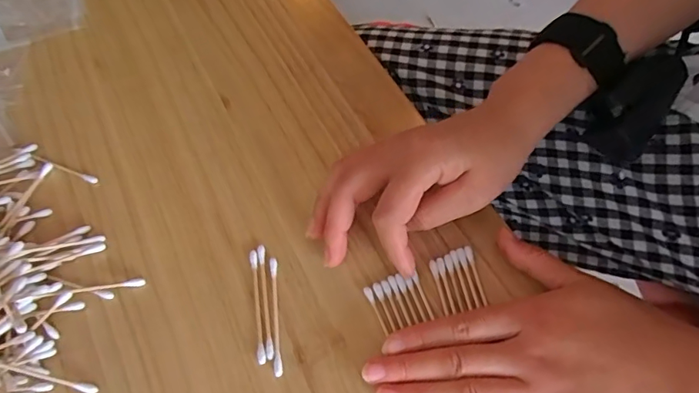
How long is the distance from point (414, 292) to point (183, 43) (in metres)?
0.290

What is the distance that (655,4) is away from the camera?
0.302m

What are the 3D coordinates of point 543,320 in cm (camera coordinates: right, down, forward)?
(10.6, 6.8, 26.6)

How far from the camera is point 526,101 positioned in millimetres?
298

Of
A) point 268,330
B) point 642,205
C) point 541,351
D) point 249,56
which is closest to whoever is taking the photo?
point 541,351

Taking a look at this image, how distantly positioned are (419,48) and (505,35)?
0.070 meters

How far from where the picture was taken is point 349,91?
385 mm

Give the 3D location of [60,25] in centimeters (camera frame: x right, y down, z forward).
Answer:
(-25.5, -15.1, 43.1)

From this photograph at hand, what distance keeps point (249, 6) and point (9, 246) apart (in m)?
0.271

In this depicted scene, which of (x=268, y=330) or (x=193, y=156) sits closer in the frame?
(x=268, y=330)

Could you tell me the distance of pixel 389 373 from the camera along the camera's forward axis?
0.268 meters

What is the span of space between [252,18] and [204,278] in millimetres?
242

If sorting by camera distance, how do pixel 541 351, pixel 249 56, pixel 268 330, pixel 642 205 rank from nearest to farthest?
pixel 541 351 → pixel 268 330 → pixel 642 205 → pixel 249 56

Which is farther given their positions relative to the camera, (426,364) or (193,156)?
(193,156)

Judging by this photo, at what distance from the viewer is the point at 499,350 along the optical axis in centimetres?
26.5

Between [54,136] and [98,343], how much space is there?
0.559 feet

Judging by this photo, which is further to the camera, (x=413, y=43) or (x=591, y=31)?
(x=413, y=43)

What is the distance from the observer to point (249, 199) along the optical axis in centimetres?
33.8

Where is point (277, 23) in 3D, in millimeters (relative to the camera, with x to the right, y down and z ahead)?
(-63, -151, 428)

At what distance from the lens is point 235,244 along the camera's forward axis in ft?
1.054

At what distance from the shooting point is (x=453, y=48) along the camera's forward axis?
0.400 metres

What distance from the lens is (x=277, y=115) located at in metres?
0.375

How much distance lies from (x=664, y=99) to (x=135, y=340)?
0.364m
